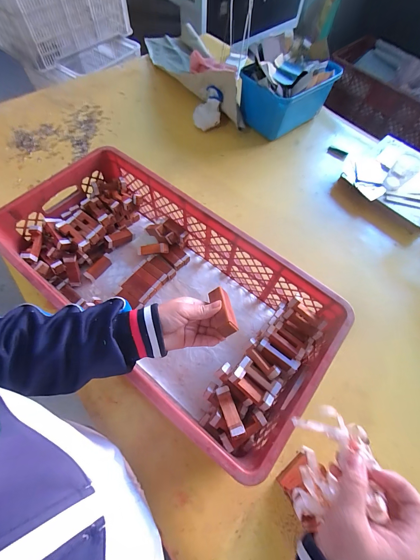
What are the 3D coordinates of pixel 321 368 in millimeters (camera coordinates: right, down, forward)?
(173, 136, 390)

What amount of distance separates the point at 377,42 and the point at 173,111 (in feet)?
3.59

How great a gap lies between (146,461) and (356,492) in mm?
395

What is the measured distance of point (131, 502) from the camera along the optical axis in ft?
0.87

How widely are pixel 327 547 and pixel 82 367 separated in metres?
0.28

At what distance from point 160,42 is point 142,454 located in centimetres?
150.6

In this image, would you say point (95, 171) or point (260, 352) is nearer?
point (260, 352)

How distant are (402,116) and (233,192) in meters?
0.99

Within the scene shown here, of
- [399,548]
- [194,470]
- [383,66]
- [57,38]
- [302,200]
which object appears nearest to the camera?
[399,548]

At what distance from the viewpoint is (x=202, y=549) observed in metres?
0.42

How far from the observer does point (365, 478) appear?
224mm

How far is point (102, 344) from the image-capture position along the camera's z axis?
0.964ft

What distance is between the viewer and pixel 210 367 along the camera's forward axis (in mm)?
543

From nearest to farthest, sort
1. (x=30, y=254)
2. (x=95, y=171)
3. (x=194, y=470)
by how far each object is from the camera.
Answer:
(x=194, y=470) < (x=30, y=254) < (x=95, y=171)

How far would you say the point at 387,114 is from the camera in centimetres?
116.0

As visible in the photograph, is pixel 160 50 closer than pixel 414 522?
No

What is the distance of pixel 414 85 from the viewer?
1.08 metres

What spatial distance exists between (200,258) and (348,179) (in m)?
0.53

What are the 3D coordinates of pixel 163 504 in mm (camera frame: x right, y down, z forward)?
(-83, 400, 447)

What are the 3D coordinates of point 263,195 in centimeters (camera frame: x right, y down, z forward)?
(16.6, -26.2, 77.6)

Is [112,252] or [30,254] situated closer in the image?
[30,254]

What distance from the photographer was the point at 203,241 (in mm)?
595

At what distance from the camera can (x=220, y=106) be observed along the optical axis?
85.7 cm
